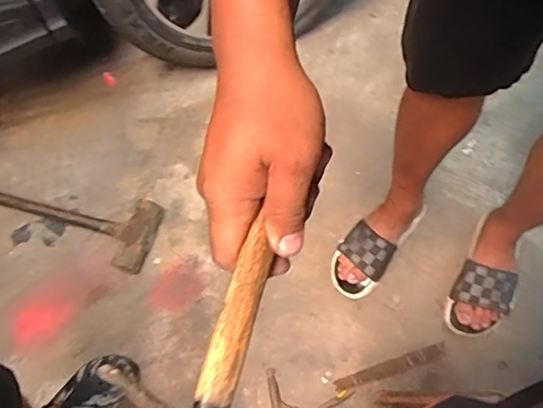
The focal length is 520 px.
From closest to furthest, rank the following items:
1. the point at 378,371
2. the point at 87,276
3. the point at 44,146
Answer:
the point at 378,371 < the point at 87,276 < the point at 44,146

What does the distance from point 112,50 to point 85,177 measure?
38.3cm

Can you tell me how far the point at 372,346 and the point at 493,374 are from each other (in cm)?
24.0

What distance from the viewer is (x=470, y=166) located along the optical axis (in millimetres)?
1206

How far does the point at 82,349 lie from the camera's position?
1124mm

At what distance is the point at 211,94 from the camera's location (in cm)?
134.7

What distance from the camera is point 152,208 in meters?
1.21

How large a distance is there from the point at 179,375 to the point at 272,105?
906 mm

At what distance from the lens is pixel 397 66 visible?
1.33 meters

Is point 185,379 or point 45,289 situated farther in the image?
point 45,289

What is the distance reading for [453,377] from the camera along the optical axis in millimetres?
1050

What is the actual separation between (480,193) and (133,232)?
30.91 inches

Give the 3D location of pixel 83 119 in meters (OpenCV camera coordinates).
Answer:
(-0.494, -0.223, 1.362)

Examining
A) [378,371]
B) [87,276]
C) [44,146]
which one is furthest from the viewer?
[44,146]

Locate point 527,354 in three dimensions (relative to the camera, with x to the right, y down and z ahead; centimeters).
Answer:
(51.2, 30.2, 105.9)

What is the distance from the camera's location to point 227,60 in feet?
1.07

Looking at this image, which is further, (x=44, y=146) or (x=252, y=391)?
(x=44, y=146)

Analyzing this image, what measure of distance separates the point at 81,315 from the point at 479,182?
0.95 meters

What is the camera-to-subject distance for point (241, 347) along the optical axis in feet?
1.00

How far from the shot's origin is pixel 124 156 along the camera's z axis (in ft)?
4.32

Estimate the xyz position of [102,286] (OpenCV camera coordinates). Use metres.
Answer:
(-0.388, 0.190, 1.180)

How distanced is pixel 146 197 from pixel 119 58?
0.42 metres
